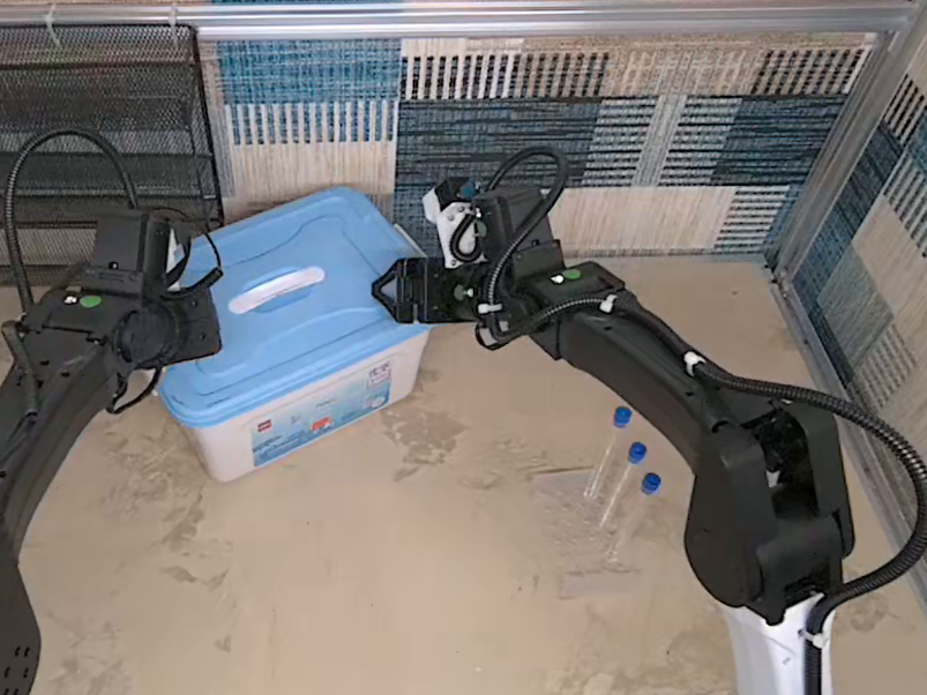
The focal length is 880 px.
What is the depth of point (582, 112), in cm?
111.0
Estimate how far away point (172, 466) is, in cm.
103.3
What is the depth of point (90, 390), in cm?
61.6
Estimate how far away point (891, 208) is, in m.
1.058
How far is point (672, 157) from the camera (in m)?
1.168
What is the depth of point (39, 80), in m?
1.041
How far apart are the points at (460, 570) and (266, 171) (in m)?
0.567
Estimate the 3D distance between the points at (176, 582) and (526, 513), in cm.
39.2
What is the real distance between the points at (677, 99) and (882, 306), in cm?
35.7
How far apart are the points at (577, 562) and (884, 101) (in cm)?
67.6
